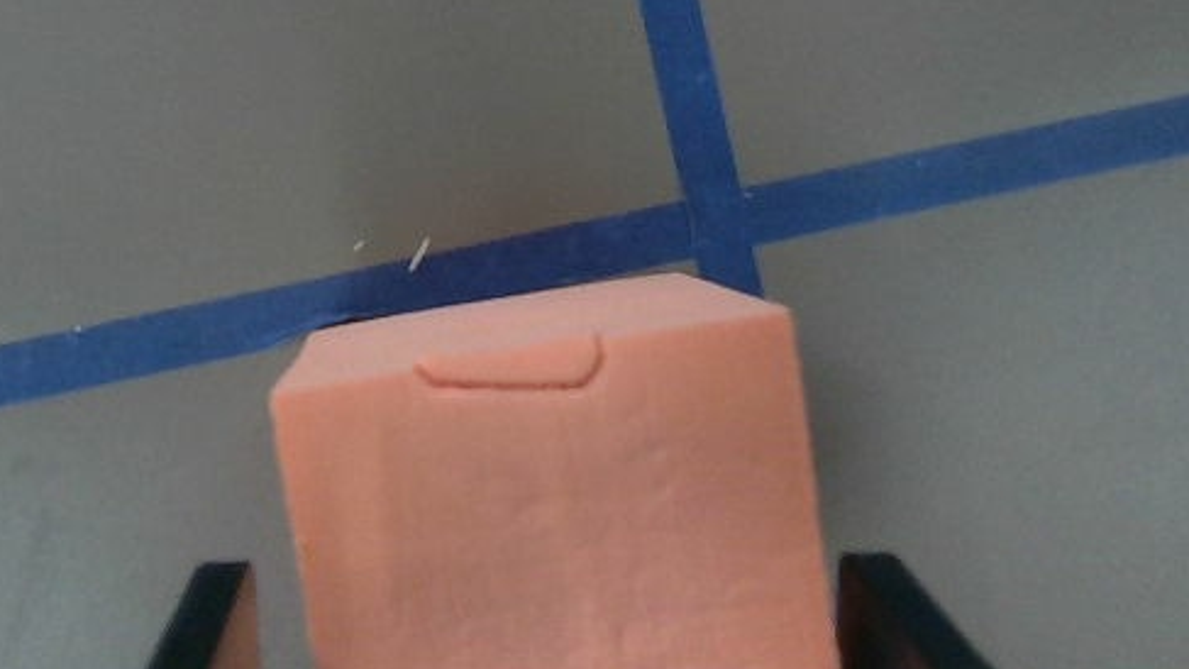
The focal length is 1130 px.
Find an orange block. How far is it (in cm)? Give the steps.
Pixel: (552, 491)
Edge pixels: (303, 586), (816, 515)
Span in pixels = sqrt((816 - 303)^2 + (586 - 515)^2) = 518 px
Actual span: about 5.9 cm
Depth = focal length * actual span / span in pixels = 1130 * 5.9 / 518 = 12.9 cm
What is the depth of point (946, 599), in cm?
18.8
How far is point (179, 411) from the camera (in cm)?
18.7
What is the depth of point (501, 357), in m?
0.128
